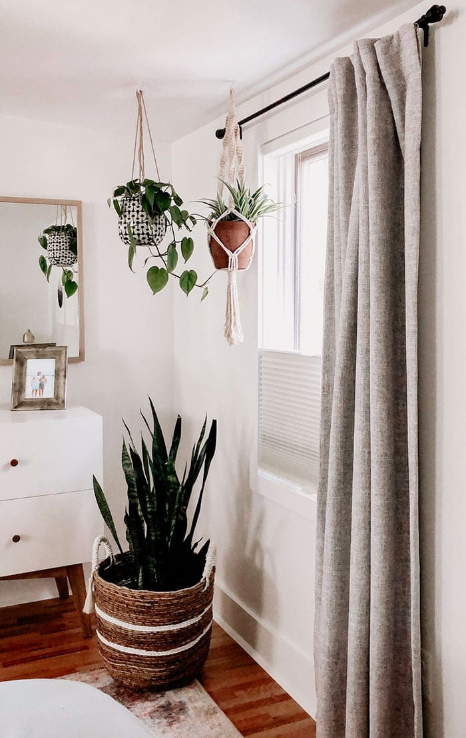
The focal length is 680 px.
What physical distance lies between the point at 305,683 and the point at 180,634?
482 mm

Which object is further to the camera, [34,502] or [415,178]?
[34,502]

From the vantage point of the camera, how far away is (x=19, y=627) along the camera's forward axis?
9.96 feet

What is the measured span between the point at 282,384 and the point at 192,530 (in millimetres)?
698

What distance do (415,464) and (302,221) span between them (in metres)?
1.21

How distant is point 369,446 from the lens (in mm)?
1858

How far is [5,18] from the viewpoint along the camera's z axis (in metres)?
1.95

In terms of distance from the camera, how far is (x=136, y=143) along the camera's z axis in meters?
3.28

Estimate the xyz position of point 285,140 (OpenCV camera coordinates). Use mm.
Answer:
(193, -832, 2473)

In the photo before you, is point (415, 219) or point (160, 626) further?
point (160, 626)

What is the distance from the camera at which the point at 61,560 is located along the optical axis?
111 inches

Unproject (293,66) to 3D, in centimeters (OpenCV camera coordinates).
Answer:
(21, -104, 234)

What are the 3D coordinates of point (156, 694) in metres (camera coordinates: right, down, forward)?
(-0.28, 1.20, 2.51)

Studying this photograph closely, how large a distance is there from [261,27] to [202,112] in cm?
90

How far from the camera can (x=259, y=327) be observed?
271cm

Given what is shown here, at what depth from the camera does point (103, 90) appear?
103 inches

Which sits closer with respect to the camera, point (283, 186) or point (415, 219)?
point (415, 219)

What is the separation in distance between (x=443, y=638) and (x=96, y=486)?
149 centimetres

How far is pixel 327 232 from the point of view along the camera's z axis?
203 cm

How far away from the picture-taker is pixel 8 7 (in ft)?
6.15

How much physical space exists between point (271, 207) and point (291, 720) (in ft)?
5.94
